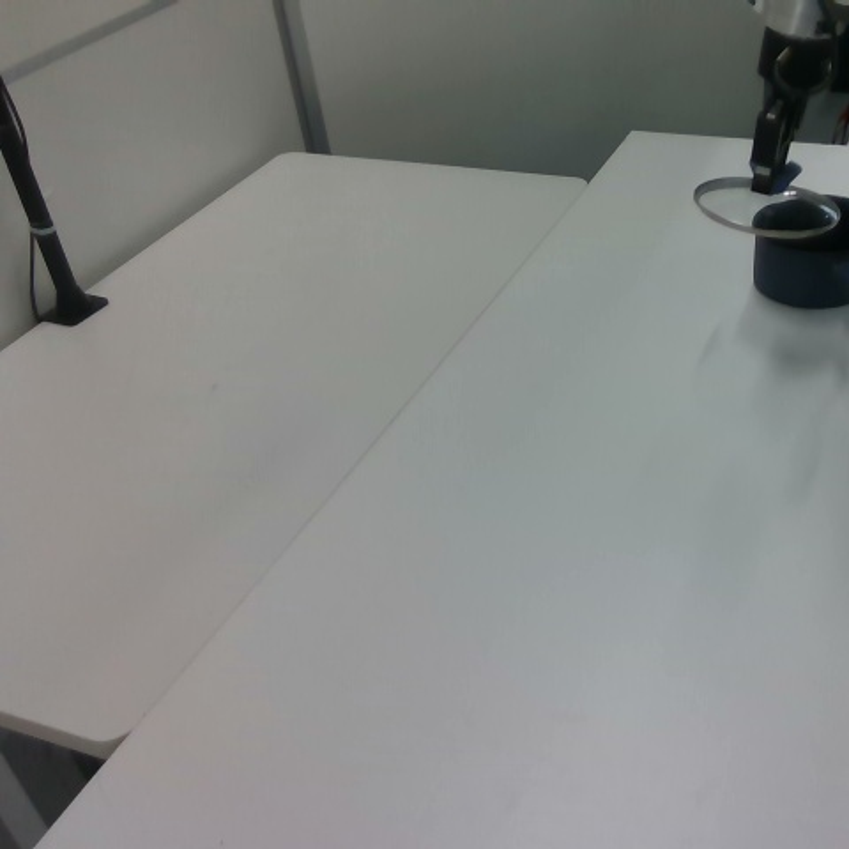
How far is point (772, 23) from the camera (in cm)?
111.2
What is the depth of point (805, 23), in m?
1.092
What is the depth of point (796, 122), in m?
1.215
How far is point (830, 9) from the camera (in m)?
0.990
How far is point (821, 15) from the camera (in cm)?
108.6
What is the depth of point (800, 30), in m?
1.097
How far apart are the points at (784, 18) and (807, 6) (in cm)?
2.7
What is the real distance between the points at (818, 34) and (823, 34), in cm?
0.6
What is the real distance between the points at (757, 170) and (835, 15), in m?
0.233
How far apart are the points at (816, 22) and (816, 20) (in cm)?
0.2
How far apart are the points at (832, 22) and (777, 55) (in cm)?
6.4
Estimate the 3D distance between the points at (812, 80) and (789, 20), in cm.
7.2
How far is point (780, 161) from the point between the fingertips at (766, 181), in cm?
3.2
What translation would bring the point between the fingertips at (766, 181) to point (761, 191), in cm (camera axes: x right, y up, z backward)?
-1.1, -1.8, 2.6
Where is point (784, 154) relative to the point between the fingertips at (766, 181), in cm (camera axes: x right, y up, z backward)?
2.1, 3.1, -0.3
